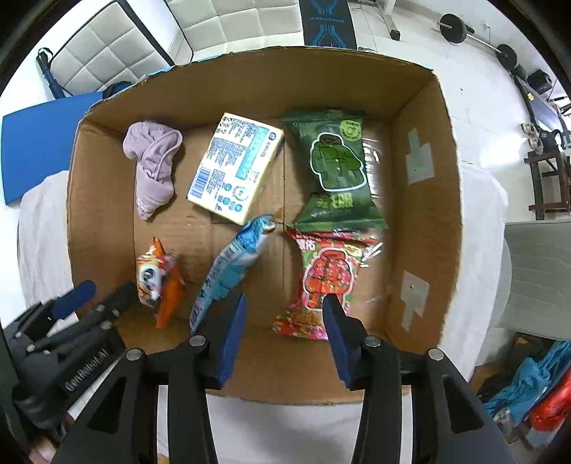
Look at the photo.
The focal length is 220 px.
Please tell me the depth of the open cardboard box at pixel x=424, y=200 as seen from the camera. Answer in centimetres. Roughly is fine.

The camera is 19 centimetres from the open cardboard box at pixel x=424, y=200.

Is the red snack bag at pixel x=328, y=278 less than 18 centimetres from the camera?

nope

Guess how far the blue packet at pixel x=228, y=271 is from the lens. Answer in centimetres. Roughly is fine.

About 24 centimetres.

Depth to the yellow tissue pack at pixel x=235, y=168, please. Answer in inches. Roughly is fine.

9 inches from the camera.

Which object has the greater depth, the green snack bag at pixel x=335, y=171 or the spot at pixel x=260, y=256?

Farther: the spot at pixel x=260, y=256

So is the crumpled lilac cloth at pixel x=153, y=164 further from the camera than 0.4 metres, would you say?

nope

